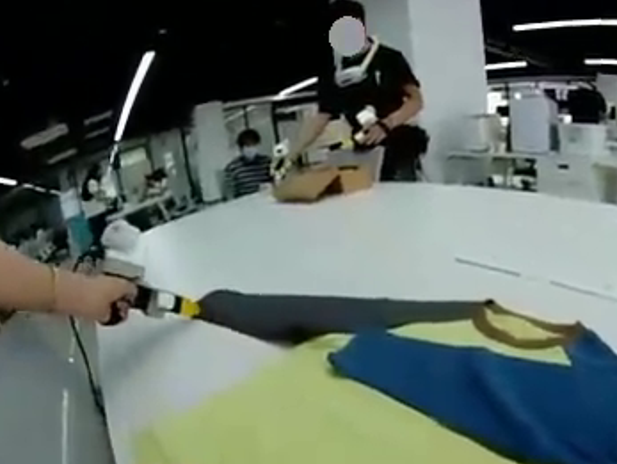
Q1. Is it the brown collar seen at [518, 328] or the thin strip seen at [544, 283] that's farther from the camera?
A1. the thin strip

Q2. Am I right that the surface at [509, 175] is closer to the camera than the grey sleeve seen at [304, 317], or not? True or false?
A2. false

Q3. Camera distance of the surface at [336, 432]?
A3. approx. 27.9 cm

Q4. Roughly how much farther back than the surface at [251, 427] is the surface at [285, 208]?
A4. approx. 100.5 cm

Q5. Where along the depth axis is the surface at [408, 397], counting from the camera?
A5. approx. 29.3 cm

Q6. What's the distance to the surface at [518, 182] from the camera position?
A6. approx. 275.0 cm

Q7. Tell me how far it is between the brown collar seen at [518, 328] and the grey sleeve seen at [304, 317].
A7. approx. 27.3 cm

